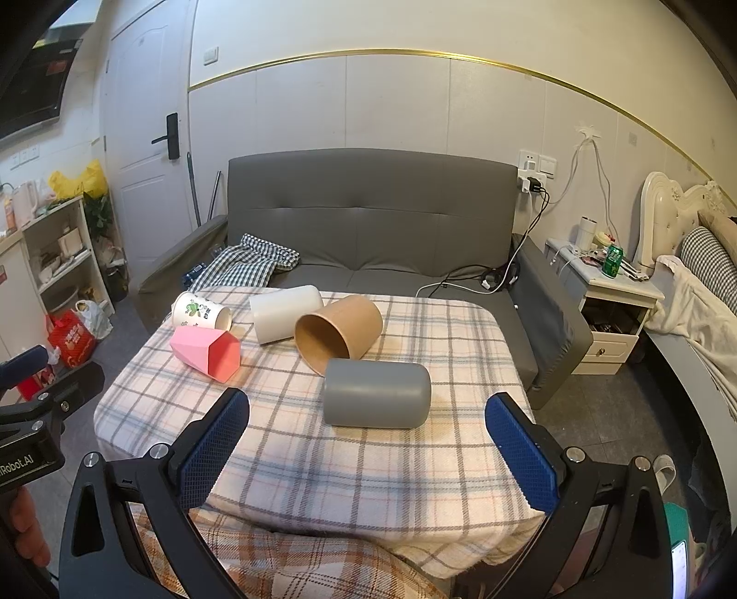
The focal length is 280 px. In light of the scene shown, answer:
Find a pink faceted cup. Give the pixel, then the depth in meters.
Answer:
(206,353), 0.294 meters

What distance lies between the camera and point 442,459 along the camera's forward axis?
0.252m

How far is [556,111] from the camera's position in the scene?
28.92 inches

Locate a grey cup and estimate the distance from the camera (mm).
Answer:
(377, 393), 254 mm

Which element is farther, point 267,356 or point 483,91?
point 483,91

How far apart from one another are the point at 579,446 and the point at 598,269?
25.05 inches

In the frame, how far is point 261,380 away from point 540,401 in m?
0.753

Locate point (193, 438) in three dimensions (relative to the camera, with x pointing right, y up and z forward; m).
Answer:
(-0.053, -0.039, 0.068)

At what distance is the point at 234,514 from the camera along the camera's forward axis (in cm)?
19.9

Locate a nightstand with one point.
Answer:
(604, 295)

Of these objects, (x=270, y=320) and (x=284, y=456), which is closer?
(x=284, y=456)

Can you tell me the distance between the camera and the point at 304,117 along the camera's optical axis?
3.023 feet

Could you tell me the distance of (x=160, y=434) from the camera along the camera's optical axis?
0.244 m

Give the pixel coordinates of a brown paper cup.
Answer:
[339,333]

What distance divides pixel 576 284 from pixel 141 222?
7.414 ft

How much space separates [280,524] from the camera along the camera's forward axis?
194 mm

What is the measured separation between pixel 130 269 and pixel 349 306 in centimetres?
208.7

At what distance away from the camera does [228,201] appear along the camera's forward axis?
3.429 feet

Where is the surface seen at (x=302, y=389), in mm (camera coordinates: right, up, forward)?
(-80, -96, 330)

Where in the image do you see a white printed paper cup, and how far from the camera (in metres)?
[201,311], 0.365 metres

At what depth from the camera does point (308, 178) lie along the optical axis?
3.156 ft

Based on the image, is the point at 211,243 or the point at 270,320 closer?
the point at 270,320
